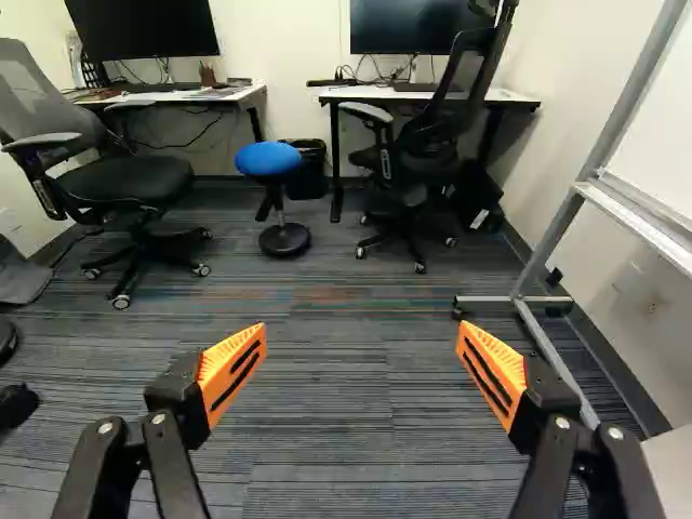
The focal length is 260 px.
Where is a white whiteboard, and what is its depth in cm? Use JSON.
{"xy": [647, 150], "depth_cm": 64.0}
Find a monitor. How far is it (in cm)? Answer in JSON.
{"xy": [116, 29], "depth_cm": 139.9}
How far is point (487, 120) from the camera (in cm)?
185.9
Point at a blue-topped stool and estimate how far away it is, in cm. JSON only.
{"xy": [270, 162], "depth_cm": 119.1}
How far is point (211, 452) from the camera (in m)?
0.830
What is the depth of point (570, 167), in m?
1.247
